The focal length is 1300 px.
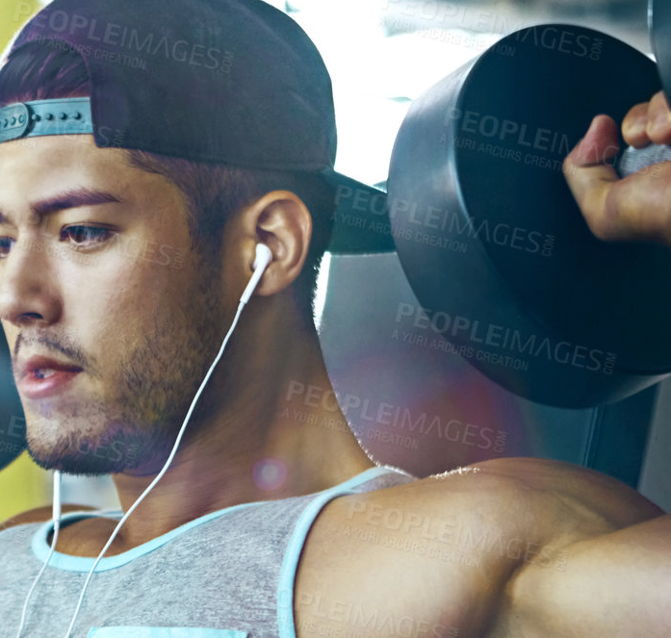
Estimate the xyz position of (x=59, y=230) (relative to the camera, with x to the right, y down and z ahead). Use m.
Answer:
(-0.24, -0.08, 1.11)

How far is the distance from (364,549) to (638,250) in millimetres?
294

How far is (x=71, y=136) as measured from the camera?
1103 mm

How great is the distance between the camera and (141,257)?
109 cm

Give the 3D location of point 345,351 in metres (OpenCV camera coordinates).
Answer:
(0.01, 0.03, 1.16)

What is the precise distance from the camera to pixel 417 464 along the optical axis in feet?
3.82

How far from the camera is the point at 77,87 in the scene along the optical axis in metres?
1.11

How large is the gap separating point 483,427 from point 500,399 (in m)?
0.03

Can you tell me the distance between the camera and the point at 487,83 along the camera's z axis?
0.91m

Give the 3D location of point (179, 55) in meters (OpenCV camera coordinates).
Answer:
(-0.13, -0.22, 1.11)

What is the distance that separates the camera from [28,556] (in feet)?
3.88

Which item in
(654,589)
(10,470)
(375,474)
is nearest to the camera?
(654,589)

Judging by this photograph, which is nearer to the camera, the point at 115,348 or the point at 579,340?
the point at 579,340

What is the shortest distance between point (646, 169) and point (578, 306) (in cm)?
11

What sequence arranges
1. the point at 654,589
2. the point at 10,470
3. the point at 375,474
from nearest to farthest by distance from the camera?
1. the point at 654,589
2. the point at 375,474
3. the point at 10,470

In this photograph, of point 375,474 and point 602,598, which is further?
point 375,474

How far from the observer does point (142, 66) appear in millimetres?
1103

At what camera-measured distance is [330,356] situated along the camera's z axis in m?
1.15

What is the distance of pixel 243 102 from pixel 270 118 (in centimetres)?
3

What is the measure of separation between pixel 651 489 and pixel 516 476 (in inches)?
4.9

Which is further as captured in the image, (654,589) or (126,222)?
(126,222)

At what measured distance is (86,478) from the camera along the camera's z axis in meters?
1.35

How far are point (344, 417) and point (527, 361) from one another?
0.76 ft
